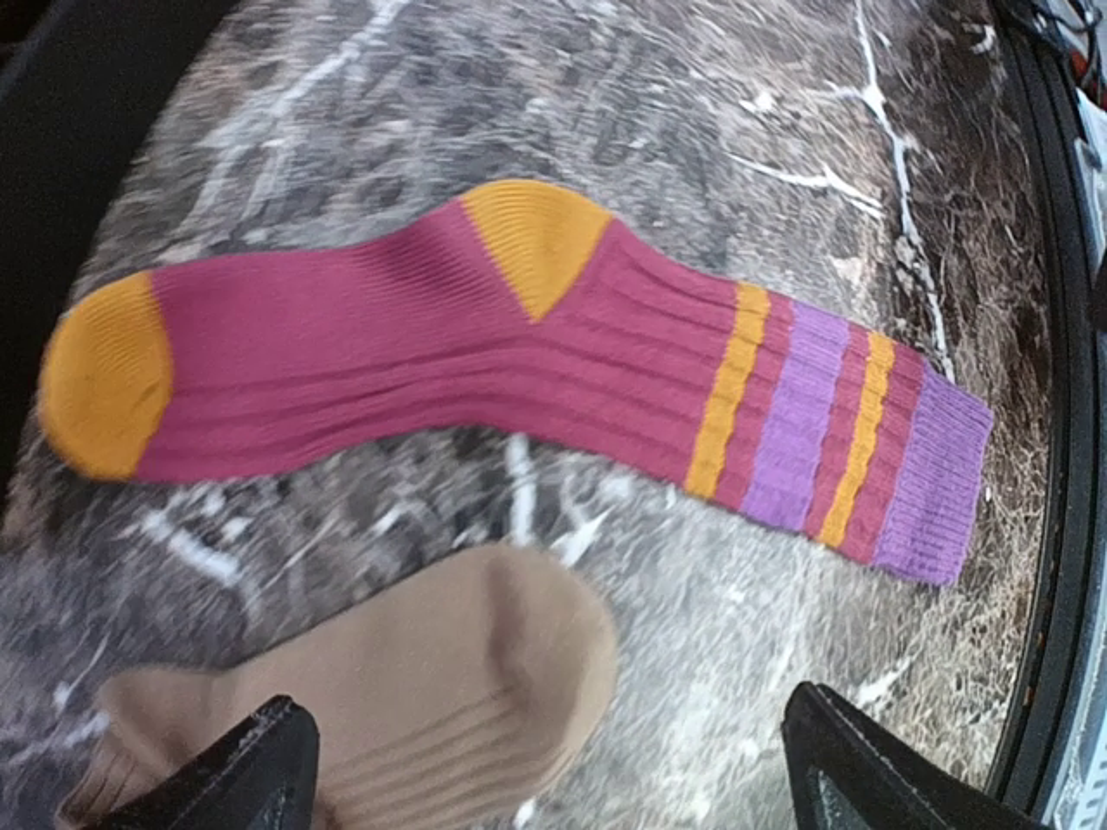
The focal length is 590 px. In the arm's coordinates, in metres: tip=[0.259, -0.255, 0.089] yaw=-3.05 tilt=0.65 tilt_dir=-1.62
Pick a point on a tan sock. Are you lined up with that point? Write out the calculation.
Tan sock: at (455, 690)
Where the gripper would land, going straight down: (528, 665)
Offset right in the image ~ -0.020 m
Offset up in the image ~ -0.009 m
Image right, in the arm's axes = (cos(yaw), sin(yaw)) = (cos(-3.05), sin(-3.05)) = (-0.996, -0.091)
Image up, in the arm's axes = (-sin(yaw), cos(yaw)) = (0.091, -0.996)
Move = offset right * image right + offset up * image up = -0.020 * (-0.996, -0.091) + (-0.009) * (0.091, -0.996) = (0.019, 0.011) m
Goal = tip + move = (0.259, -0.255) + (0.019, 0.011) = (0.278, -0.244) m
Distance to move = sqrt(0.019**2 + 0.011**2) = 0.022 m
Lined up (within 0.02 m)? 0.022 >= 0.02, so no
